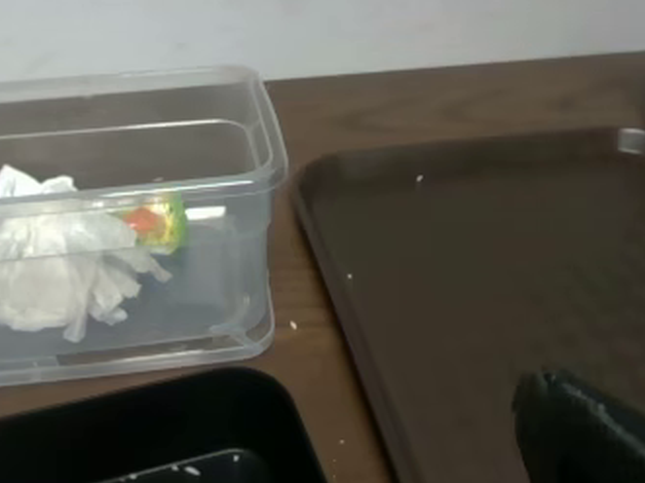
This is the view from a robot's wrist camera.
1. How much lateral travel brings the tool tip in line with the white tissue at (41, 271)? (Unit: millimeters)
94 left
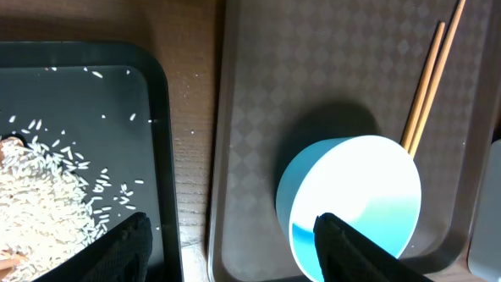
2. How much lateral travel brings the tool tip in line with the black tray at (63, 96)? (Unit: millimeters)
106 left
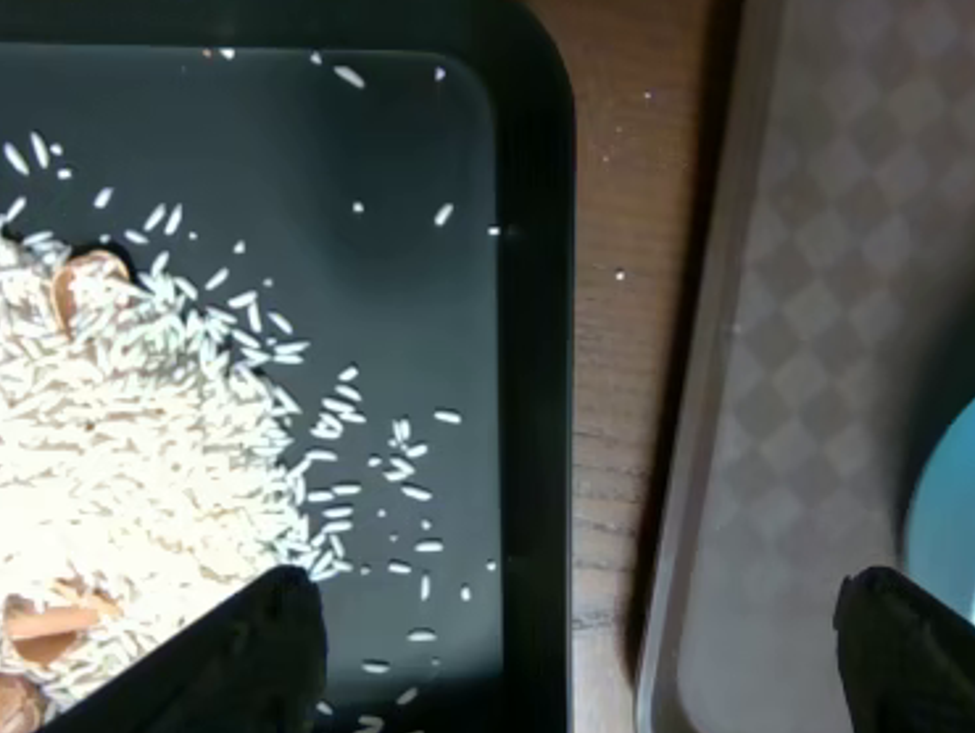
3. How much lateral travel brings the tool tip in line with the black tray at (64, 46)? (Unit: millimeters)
101 left
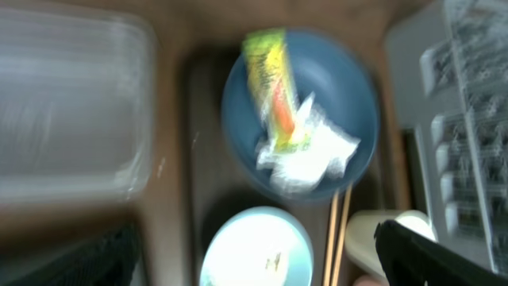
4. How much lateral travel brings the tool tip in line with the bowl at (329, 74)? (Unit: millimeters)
95 right
